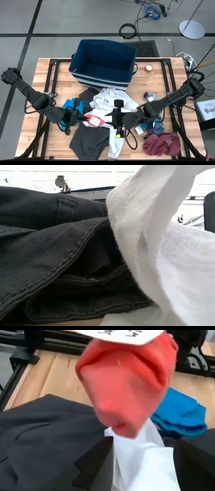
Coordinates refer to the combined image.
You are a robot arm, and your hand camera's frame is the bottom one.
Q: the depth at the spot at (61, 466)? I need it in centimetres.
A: 29.0 cm
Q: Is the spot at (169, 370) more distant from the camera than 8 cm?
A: yes
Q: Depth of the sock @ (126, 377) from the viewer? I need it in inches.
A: 4.1 in
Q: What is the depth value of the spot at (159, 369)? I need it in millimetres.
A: 106 mm
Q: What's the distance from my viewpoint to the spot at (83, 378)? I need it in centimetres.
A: 11.3 cm
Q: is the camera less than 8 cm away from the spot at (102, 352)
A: no
